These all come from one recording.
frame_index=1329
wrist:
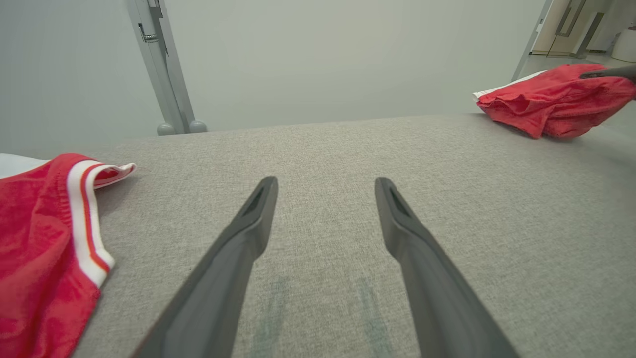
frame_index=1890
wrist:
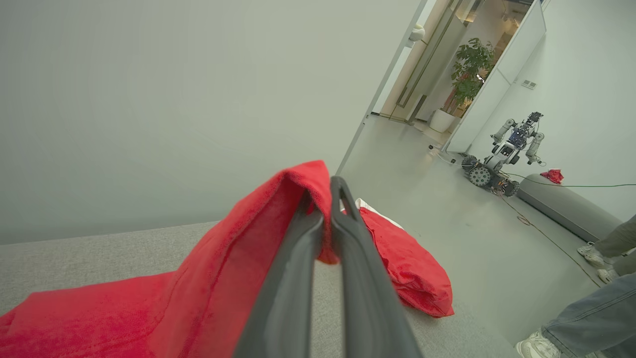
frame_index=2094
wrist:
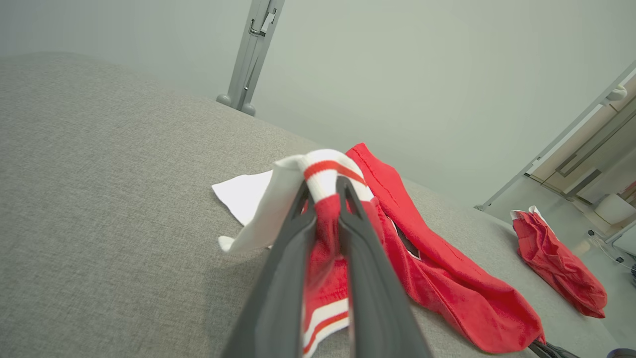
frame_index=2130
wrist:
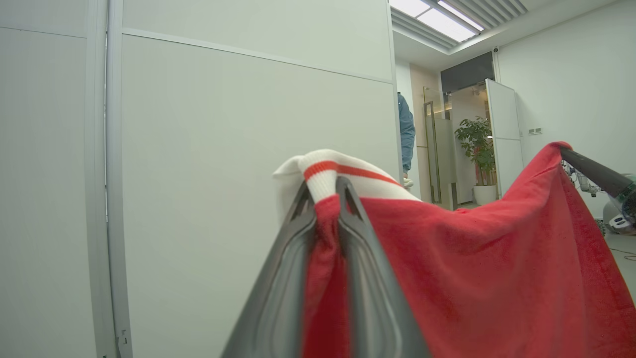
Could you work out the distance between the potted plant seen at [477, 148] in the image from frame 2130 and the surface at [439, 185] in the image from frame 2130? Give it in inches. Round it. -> 45
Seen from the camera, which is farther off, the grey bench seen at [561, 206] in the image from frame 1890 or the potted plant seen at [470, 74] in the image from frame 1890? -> potted plant
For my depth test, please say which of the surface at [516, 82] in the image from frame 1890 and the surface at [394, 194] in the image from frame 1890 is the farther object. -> surface at [516, 82] in the image from frame 1890
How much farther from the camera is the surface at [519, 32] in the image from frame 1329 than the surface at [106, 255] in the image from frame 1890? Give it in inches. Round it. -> 15
